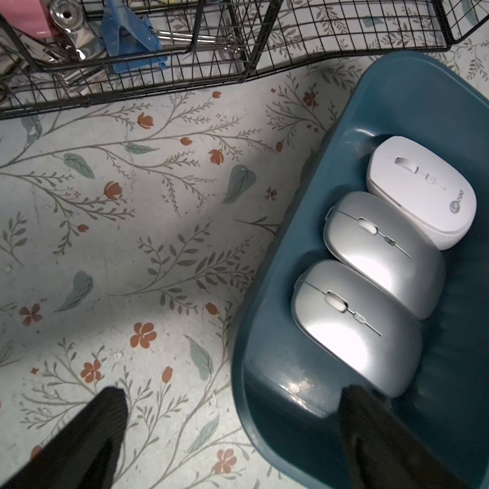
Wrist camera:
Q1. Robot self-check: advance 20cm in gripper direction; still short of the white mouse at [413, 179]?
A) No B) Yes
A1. A

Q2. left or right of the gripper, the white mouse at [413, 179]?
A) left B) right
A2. B

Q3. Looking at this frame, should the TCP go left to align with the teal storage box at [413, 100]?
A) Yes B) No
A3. B

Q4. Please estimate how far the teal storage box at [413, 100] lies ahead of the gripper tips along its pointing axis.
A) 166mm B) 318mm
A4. A

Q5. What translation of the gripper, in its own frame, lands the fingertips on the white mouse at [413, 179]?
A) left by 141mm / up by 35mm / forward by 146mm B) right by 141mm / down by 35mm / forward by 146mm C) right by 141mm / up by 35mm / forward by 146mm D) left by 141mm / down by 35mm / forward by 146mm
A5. C

